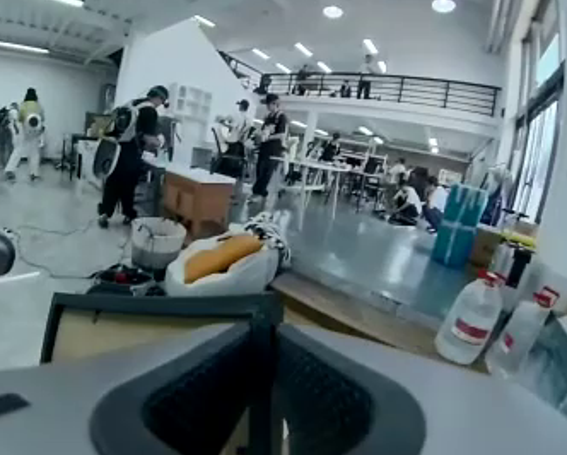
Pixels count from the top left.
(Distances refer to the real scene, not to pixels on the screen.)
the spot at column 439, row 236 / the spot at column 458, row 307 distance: 1.62m
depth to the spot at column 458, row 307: 1.30m
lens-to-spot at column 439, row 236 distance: 2.68m
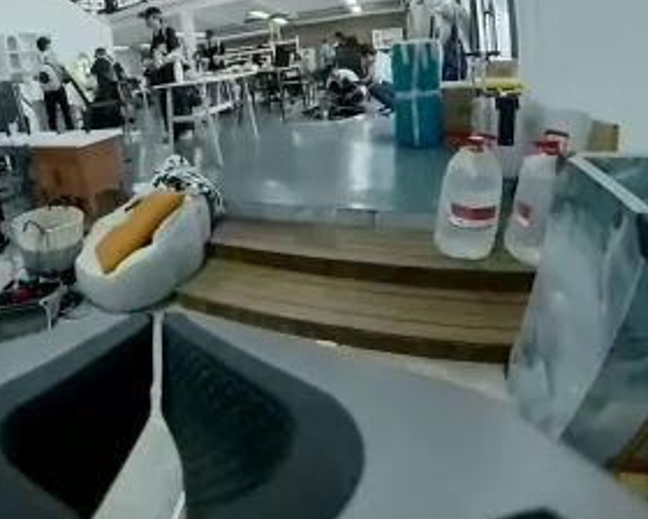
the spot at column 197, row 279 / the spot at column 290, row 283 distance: 0.45m
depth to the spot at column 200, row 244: 1.72m
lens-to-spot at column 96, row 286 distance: 1.43m
